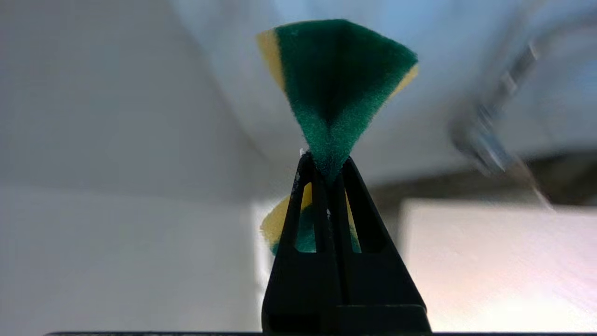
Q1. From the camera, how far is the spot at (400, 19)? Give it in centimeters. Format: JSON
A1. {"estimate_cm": 43.1}

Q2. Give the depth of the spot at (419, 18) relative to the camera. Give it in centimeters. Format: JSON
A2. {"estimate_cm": 43.0}

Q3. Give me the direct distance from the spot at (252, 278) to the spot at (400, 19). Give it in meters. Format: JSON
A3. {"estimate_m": 0.495}

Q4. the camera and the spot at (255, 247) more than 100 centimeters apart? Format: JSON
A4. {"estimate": false}

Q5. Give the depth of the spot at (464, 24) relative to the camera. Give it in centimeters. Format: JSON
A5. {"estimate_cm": 42.3}

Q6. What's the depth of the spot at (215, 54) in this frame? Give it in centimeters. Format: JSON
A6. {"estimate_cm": 46.0}

